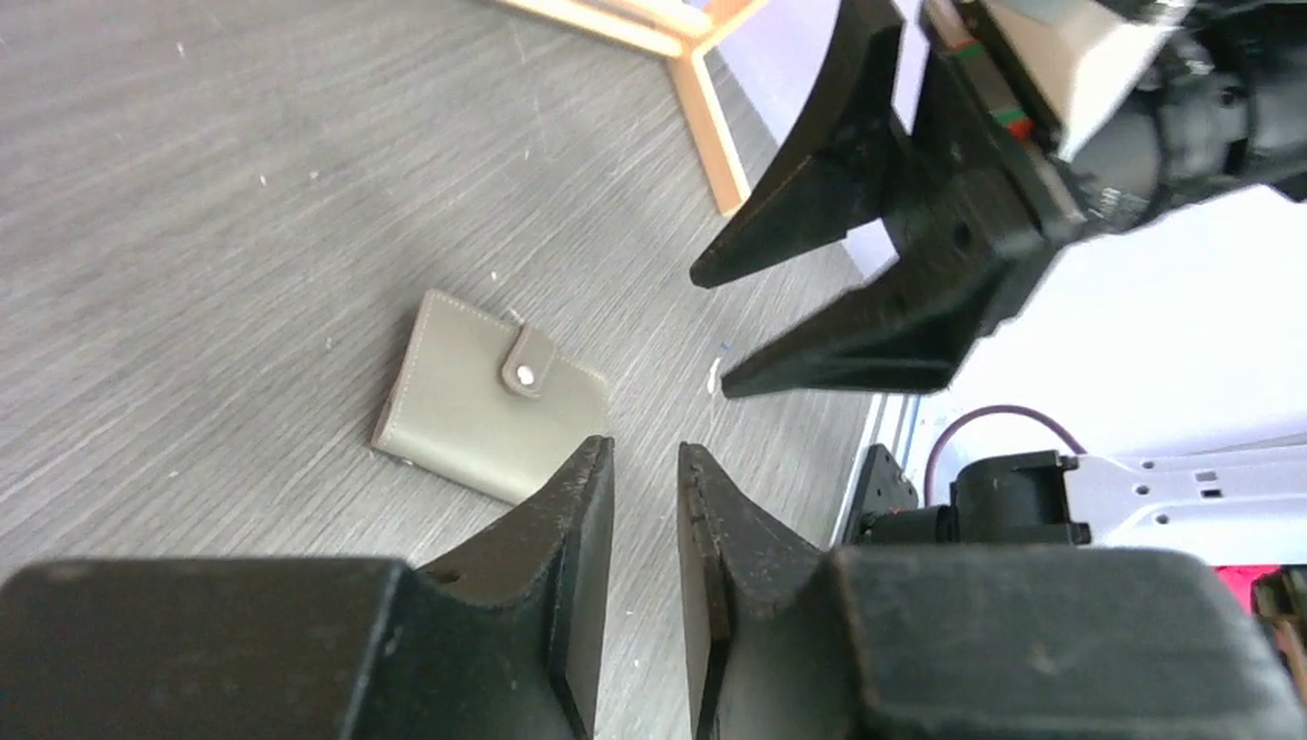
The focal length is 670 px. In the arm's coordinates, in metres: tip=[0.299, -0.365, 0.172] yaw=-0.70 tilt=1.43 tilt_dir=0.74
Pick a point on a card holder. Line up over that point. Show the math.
Card holder: at (497, 407)
Spot straight below the gripper: (368, 566)
Gap right in the picture ≈ 0.034 m
Gap up in the picture ≈ 0.071 m
Picture right, in the arm's axes = (cos(yaw), sin(yaw)) = (cos(-0.70), sin(-0.70)) = (0.765, -0.644)
Picture up, in the arm's axes = (-sin(yaw), cos(yaw)) = (0.644, 0.765)
Move = gap right × picture right + gap up × picture up = 0.034 × (0.765, -0.644) + 0.071 × (0.644, 0.765) = (0.072, 0.032) m
New position = tip + move = (0.299, -0.365) + (0.072, 0.032) = (0.371, -0.333) m
Length of the move = √(0.072² + 0.032²) = 0.079 m
Lined up already (within 0.02 m)? 0.079 ≥ 0.02, so no
